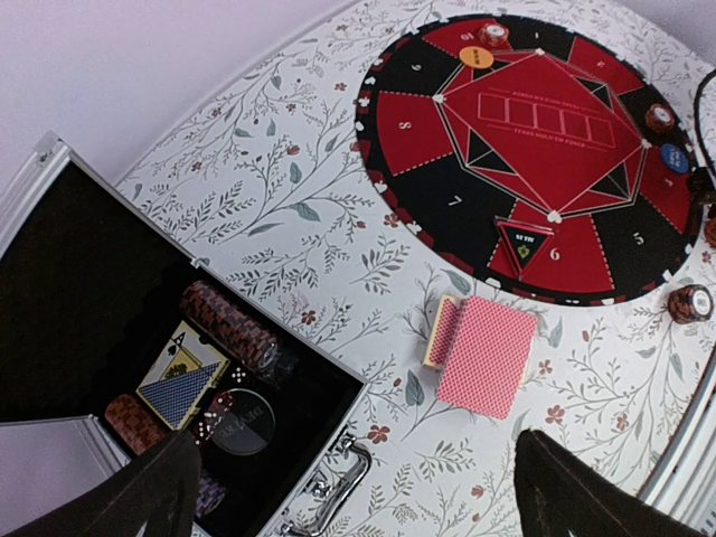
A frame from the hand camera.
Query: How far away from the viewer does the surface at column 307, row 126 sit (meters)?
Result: around 0.444 meters
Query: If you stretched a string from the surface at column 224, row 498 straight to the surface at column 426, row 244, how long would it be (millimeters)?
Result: around 310 millimeters
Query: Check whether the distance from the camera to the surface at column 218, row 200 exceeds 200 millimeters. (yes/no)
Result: yes
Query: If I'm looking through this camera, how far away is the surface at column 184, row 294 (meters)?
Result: around 0.333 meters
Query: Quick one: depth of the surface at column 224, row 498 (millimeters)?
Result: around 288 millimeters
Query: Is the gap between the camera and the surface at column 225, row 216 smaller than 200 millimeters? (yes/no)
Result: no
